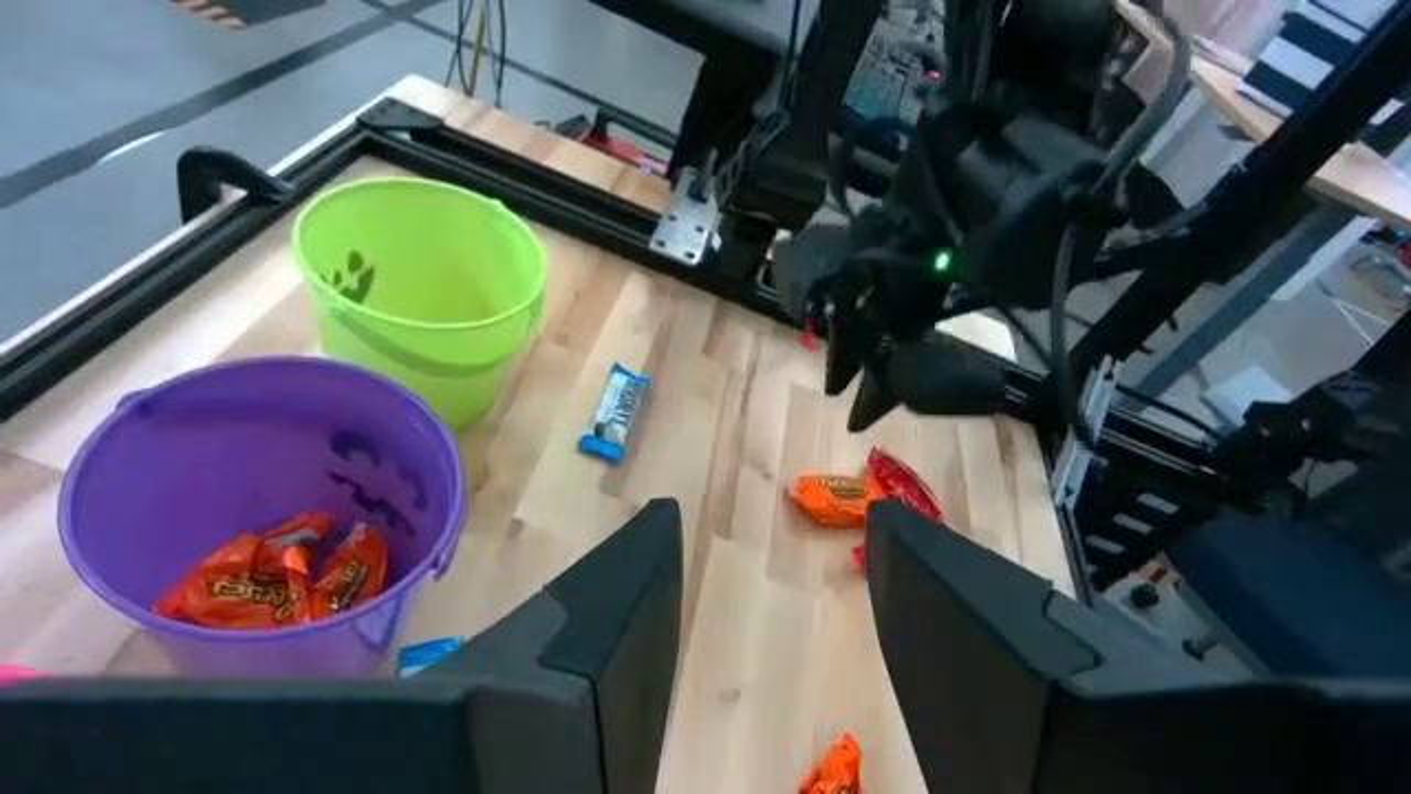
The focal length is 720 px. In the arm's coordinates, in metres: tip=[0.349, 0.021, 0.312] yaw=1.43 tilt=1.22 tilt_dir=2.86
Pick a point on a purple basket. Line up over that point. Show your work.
Purple basket: at (133, 451)
Where the gripper would land: below the picture
Error right in the picture ≈ -0.199 m
Error up in the picture ≈ 0.145 m
Picture right, in the arm's axes = (cos(yaw), sin(yaw)) = (cos(1.43), sin(1.43)) = (0.140, 0.990)
Picture up, in the arm's axes = (-sin(yaw), cos(yaw)) = (-0.990, 0.140)
Move = error right · picture right + error up · picture up = -0.199 · (0.140, 0.990) + 0.145 · (-0.990, 0.140) = (-0.171, -0.177) m
Goal = tip + move = (0.349, 0.021) + (-0.171, -0.177) = (0.178, -0.156) m
Length of the move = √((-0.171)² + (-0.177)²) = 0.246 m
Lined up before the move (within 0.02 m)? 0.246 ≥ 0.02, so no
